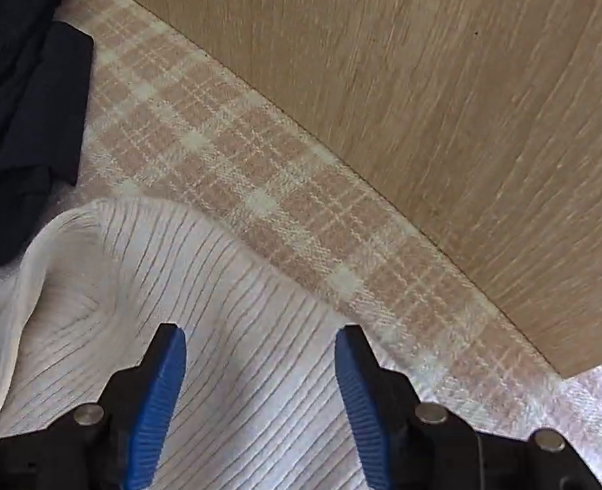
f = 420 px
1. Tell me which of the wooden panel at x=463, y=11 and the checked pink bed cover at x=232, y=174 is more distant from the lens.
checked pink bed cover
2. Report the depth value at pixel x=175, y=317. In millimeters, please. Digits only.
156
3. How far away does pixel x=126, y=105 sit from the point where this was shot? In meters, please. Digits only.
0.212
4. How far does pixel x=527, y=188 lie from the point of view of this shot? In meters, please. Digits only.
0.123
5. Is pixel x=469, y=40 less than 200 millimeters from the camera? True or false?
true
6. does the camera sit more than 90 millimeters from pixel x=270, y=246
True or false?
true
